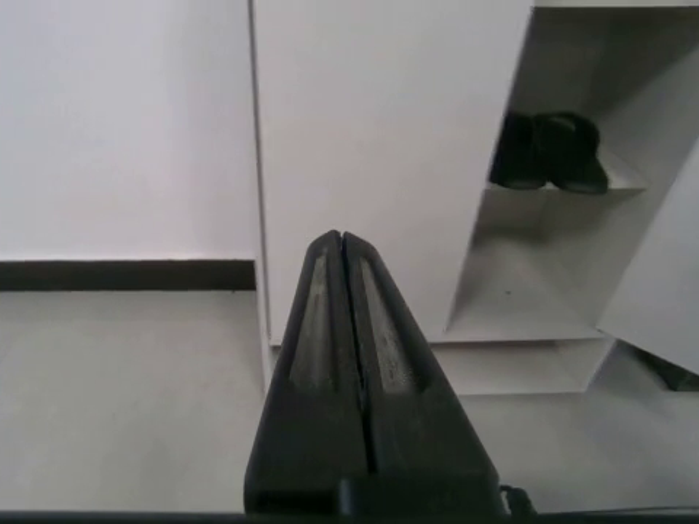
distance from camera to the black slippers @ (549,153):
18.0 inches
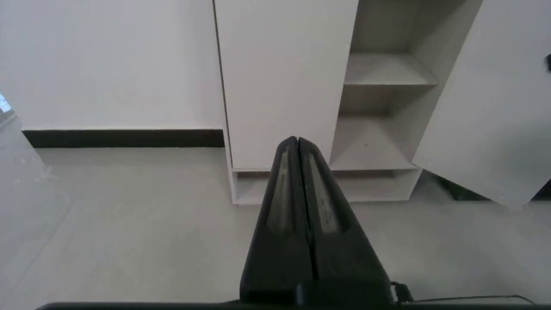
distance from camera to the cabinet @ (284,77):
16.0 inches
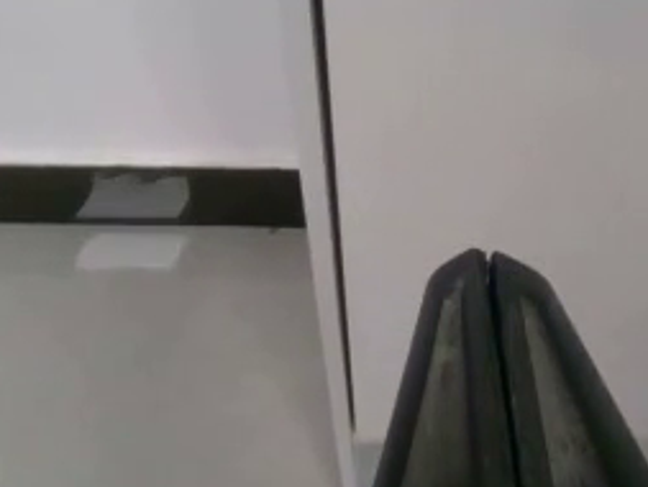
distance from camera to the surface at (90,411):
18.5 inches
